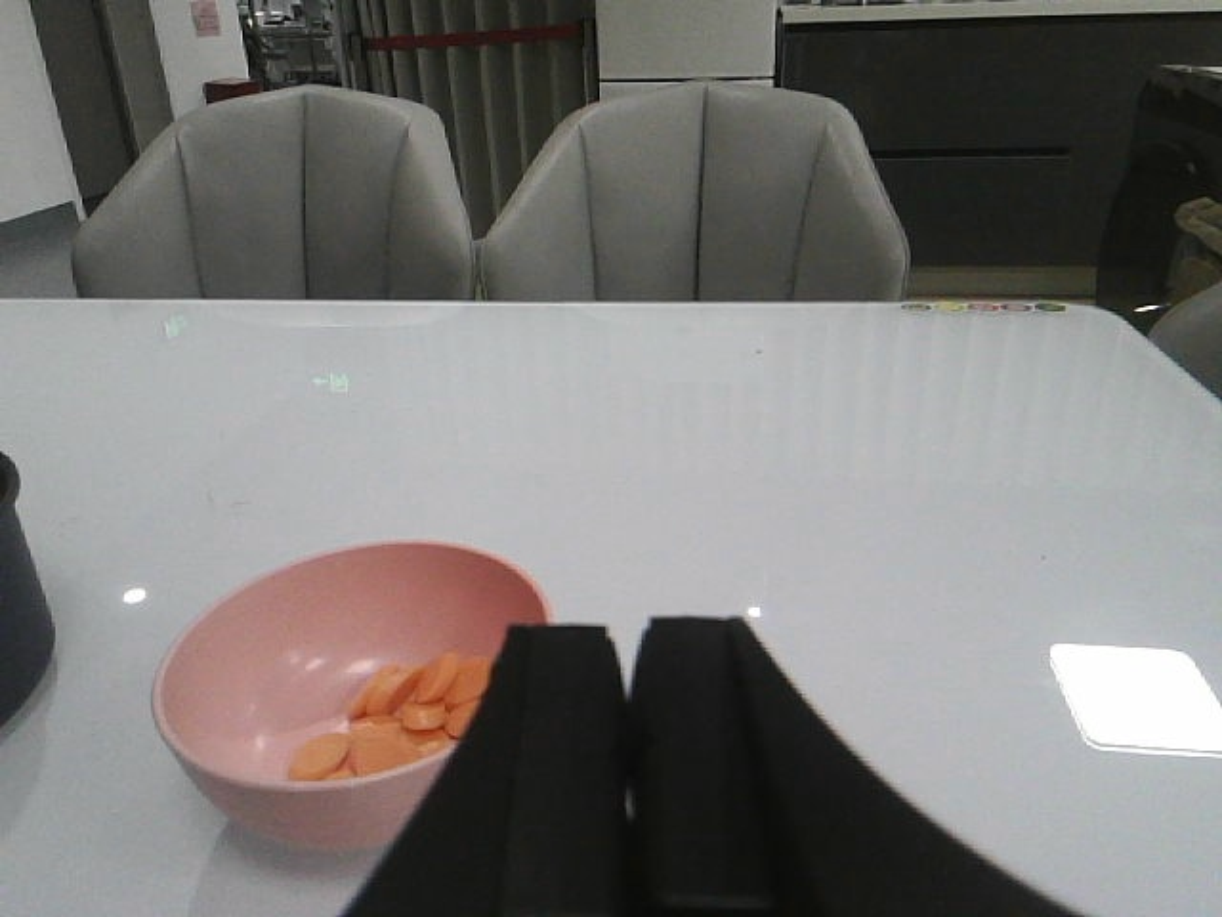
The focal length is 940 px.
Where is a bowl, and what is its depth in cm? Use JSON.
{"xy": [260, 677], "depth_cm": 36.0}
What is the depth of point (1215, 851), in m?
0.31
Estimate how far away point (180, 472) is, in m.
0.59
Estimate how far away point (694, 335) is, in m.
0.80
